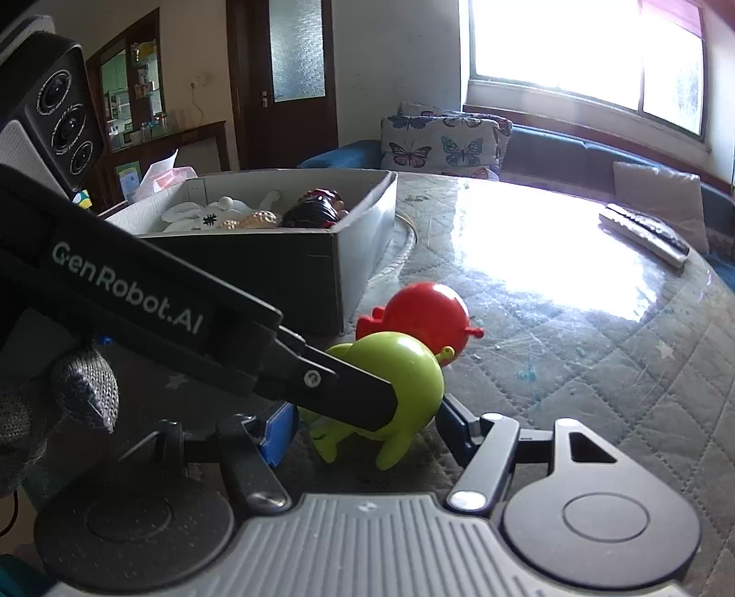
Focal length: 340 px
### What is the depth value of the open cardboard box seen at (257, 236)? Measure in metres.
0.190

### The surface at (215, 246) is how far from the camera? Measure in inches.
7.9

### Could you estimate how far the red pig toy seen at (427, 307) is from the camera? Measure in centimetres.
17.5

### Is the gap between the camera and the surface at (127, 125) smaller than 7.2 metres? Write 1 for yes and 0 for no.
1

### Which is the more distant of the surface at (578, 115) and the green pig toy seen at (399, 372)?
surface at (578, 115)

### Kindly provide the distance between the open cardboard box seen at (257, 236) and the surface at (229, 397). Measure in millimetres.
95

